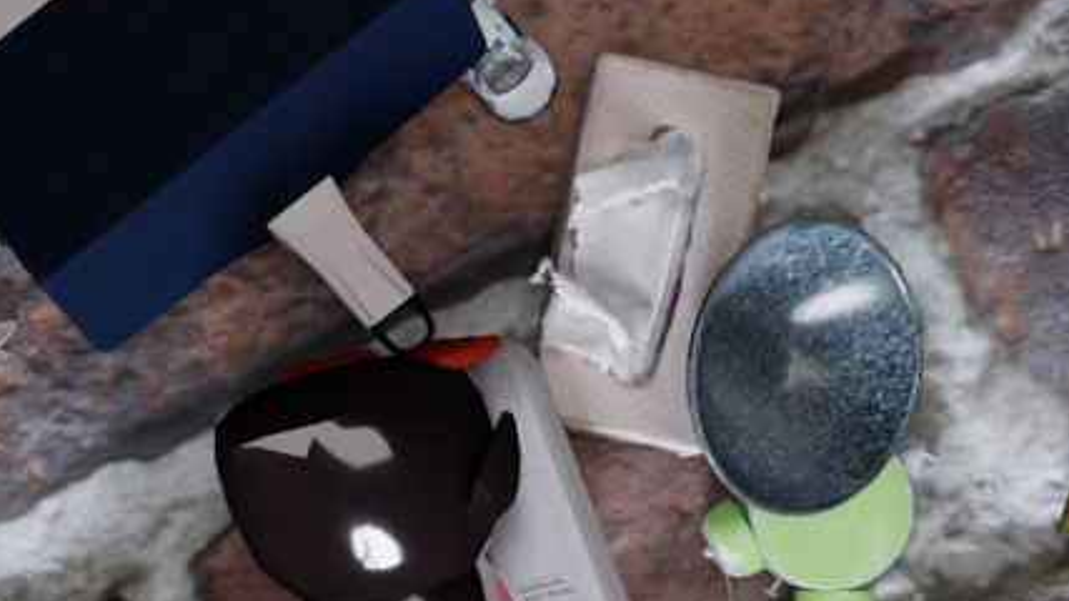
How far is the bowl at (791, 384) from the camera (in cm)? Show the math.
Edge pixels: (804, 218), (804, 515)
Real size ≈ 13.8 cm
Size in the image = 515 - 218 = 297 px
Focal length ≈ 2300 px
Depth = focal length * real size / size in the image = 2300 * 13.8 / 297 = 106.9 cm
